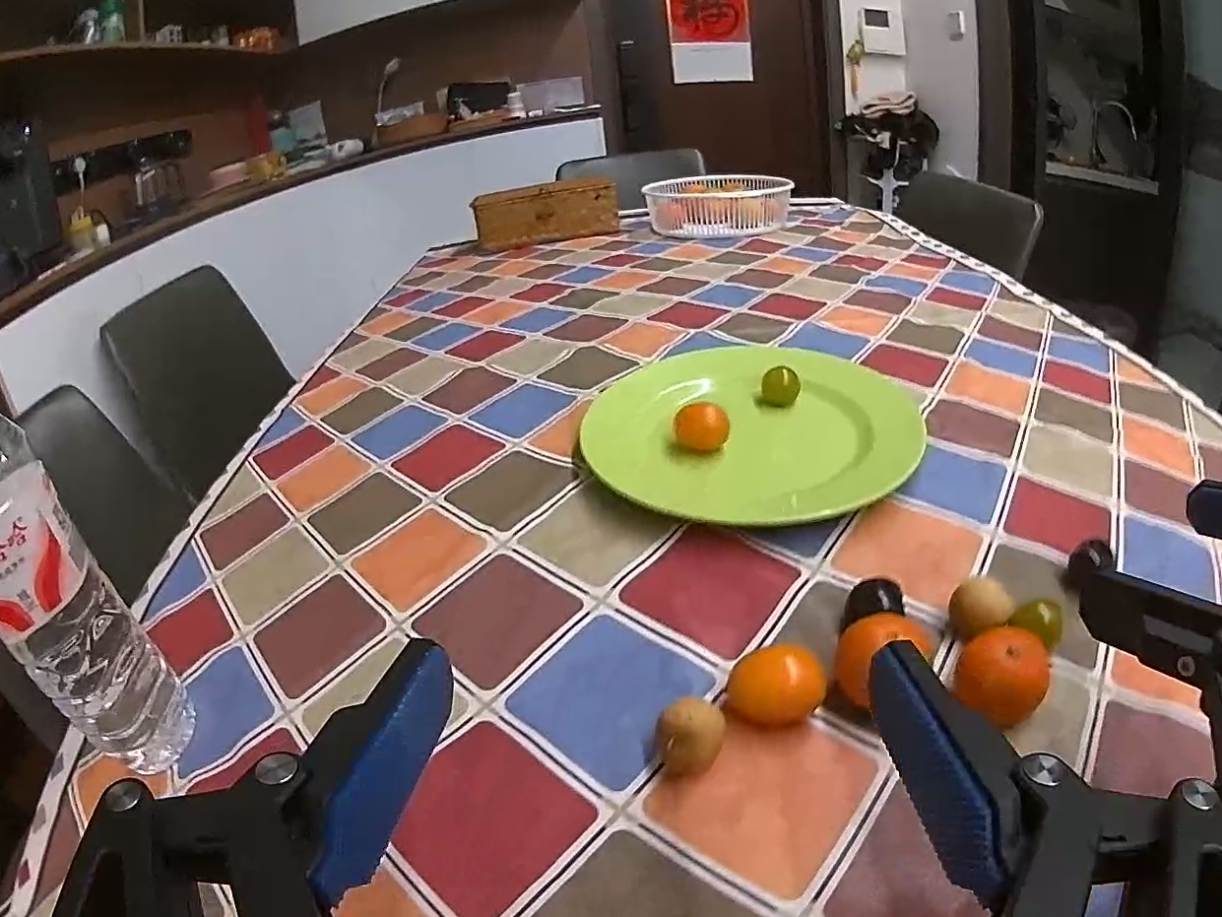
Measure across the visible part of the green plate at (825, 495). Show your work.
Physical size ≈ 21.7 cm
Edges: (576, 435), (927, 435)
Size in pixels = 927 - 576 = 351 px
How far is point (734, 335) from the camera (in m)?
0.542
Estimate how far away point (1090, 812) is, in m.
0.057
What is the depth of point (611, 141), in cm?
192.9
